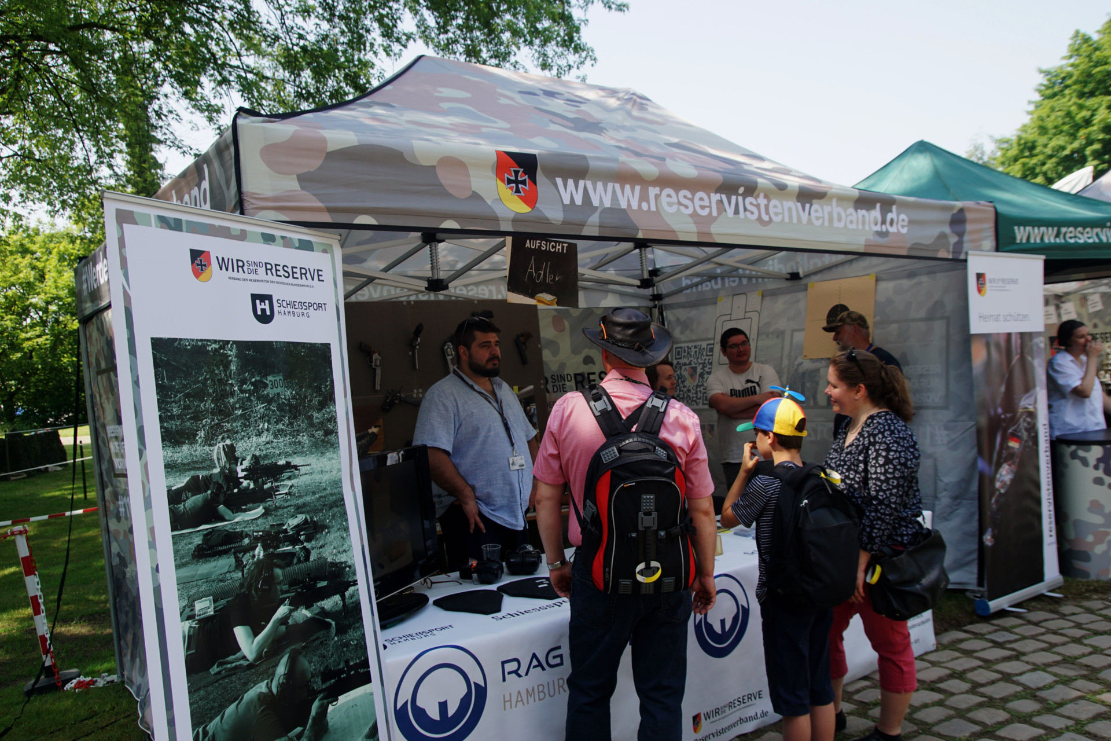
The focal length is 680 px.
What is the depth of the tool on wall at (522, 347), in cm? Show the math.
Edges: (528, 331), (522, 365)
Real size ≈ 25.0 cm
Apparent size = √((528 − 522)² + (365 − 331)²) = 35 px
Distance from the camera = focal length × real size / apparent size = 680 × 25.0 / 35 = 485.7 cm
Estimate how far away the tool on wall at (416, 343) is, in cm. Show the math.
Edges: (419, 322), (414, 369)
Real size ≈ 30.1 cm
Apparent size = √((419 − 414)² + (369 − 322)²) = 47 px
Distance from the camera = focal length × real size / apparent size = 680 × 30.1 / 47 = 435.5 cm
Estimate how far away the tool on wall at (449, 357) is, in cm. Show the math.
Edges: (447, 340), (452, 370)
Real size ≈ 19.8 cm
Apparent size = √((452 − 447)² + (370 − 340)²) = 30 px
Distance from the camera = focal length × real size / apparent size = 680 × 19.8 / 30 = 448.8 cm
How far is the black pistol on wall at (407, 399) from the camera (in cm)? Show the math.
Edges: (384, 400), (420, 404)
Real size ≈ 23.0 cm
Apparent size = √((420 − 384)² + (404 − 400)²) = 36 px
Distance from the camera = focal length × real size / apparent size = 680 × 23.0 / 36 = 434.4 cm
